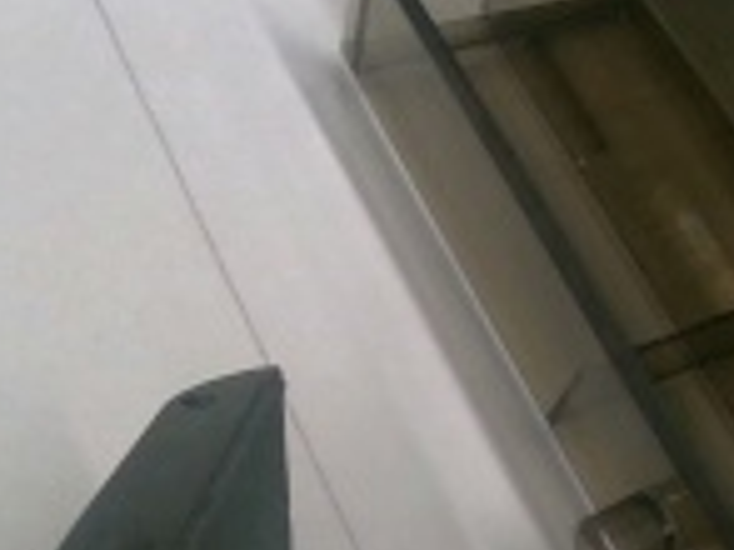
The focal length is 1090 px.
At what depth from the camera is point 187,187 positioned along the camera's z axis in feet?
0.60

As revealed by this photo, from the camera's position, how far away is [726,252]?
0.17 meters

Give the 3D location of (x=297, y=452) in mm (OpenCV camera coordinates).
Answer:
(-10, 26, 160)

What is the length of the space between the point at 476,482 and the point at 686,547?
36 mm

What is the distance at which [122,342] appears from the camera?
16.7 cm

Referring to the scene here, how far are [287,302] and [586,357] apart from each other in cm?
4.8

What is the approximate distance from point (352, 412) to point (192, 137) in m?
0.06

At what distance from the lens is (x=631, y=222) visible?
7.13 inches

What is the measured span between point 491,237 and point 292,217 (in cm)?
3.3

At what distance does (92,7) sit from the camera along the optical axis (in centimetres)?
20.1

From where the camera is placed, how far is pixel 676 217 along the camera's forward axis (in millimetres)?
173

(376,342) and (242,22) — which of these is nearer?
(376,342)

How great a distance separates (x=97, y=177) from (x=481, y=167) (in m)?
0.06

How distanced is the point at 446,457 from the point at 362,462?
0.01 m

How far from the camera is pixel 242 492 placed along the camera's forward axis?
8.4 cm

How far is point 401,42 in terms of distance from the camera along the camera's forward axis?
0.597 ft

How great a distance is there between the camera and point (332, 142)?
0.19 meters

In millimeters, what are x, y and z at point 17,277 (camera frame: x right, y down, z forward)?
(-52, 1, 171)

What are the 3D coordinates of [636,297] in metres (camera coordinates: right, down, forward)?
(0.045, 0.004, 0.179)
